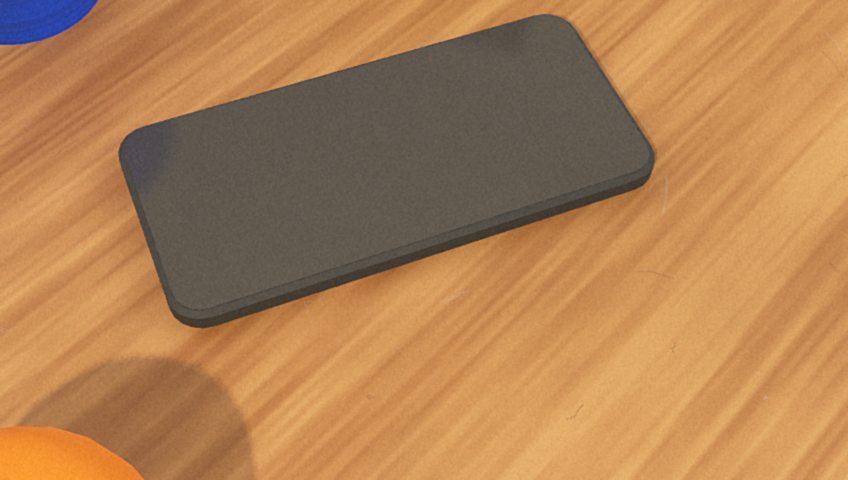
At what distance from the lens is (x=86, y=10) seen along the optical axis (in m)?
0.420

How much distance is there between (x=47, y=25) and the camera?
410 mm

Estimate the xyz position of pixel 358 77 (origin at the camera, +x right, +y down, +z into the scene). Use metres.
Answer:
(-0.021, -0.051, 0.396)

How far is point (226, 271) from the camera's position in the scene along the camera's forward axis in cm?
35.4

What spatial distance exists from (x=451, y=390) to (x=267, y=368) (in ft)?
0.166

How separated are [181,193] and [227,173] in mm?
15

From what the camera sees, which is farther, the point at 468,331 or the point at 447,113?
the point at 447,113

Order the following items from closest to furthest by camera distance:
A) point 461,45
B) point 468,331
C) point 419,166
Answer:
1. point 468,331
2. point 419,166
3. point 461,45

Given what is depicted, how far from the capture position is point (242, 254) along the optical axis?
1.172 feet

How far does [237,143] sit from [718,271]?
147 millimetres

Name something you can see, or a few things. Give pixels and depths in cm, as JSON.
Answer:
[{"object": "phone", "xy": [377, 167], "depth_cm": 37.6}]

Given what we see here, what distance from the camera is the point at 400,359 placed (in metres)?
0.348

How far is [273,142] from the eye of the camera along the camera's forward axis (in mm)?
381

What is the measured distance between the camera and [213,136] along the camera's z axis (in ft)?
1.252

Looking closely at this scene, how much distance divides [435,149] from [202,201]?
0.071 metres

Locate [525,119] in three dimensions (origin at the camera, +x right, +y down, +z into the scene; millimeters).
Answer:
(31, -37, 388)

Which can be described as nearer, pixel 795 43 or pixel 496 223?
pixel 496 223

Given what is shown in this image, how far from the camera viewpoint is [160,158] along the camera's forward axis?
0.376m
